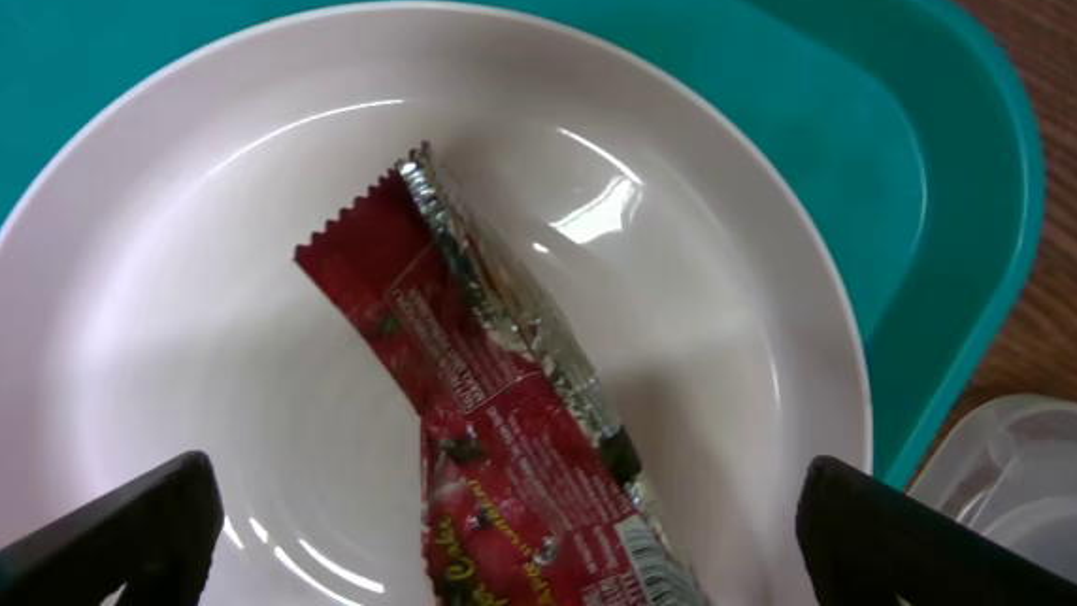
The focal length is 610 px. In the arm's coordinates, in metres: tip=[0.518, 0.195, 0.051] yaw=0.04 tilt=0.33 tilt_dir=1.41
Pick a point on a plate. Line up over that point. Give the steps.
Plate: pixel (153, 344)
Where the gripper would land: (492, 397)
Offset right in the picture ≈ -0.073 m
Offset up in the picture ≈ 0.014 m
Picture right, in the arm's axes = (cos(yaw), sin(yaw)) = (cos(0.04), sin(0.04)) = (0.999, 0.040)
Picture up, in the arm's axes = (-sin(yaw), cos(yaw)) = (-0.040, 0.999)
Move = offset right × picture right + offset up × picture up = -0.073 × (0.999, 0.040) + 0.014 × (-0.040, 0.999) = (-0.073, 0.011) m
New position = tip + move = (0.518, 0.195) + (-0.073, 0.011) = (0.445, 0.206) m
Distance to move = √((-0.073)² + 0.011²) = 0.074 m
Lined up already (within 0.02 m)? 0.074 ≥ 0.02, so no
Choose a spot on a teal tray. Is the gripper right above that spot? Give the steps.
Teal tray: pixel (861, 78)
Where the gripper would land: (492, 397)
Offset right in the picture ≈ 0.082 m
Offset up in the picture ≈ 0.072 m
Picture right, in the arm's axes = (cos(yaw), sin(yaw)) = (cos(0.04), sin(0.04)) = (0.999, 0.040)
Picture up, in the arm's axes = (-sin(yaw), cos(yaw)) = (-0.040, 0.999)
Move = offset right × picture right + offset up × picture up = 0.082 × (0.999, 0.040) + 0.072 × (-0.040, 0.999) = (0.079, 0.075) m
New position = tip + move = (0.518, 0.195) + (0.079, 0.075) = (0.597, 0.270) m
Distance to move = √(0.079² + 0.075²) = 0.109 m
Lined up (within 0.02 m)? 0.109 ≥ 0.02, so no
